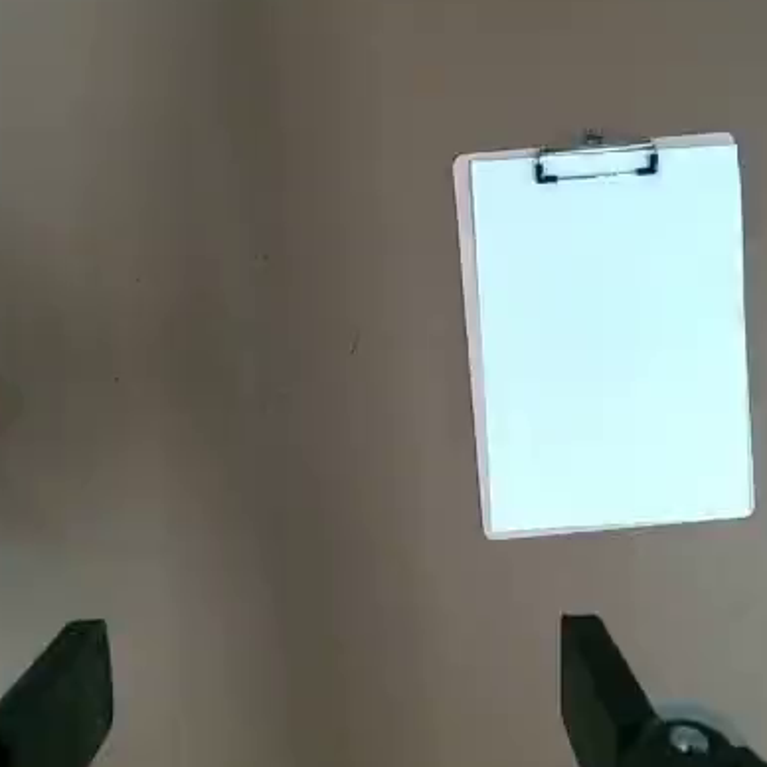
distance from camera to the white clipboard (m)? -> 0.615 m.
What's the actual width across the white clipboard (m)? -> 0.225 m.
